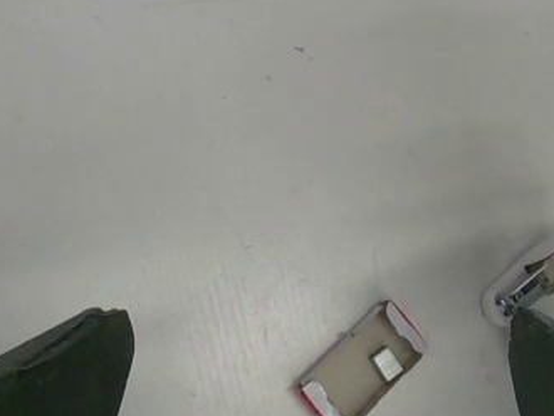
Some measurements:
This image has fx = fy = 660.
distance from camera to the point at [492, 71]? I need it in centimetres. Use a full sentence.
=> The point at [492, 71] lies at roughly 43.3 centimetres from the camera.
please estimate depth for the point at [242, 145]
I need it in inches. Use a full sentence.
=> The point at [242, 145] has a depth from the camera of 14.5 inches.
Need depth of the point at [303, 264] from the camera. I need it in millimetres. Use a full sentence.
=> The point at [303, 264] appears at a camera distance of 368 millimetres.
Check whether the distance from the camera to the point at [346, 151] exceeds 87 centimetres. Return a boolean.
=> false
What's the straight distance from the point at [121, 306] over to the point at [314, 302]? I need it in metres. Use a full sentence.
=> The Euclidean distance from the point at [121, 306] to the point at [314, 302] measures 0.104 metres.
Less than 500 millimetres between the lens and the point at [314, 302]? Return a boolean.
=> true
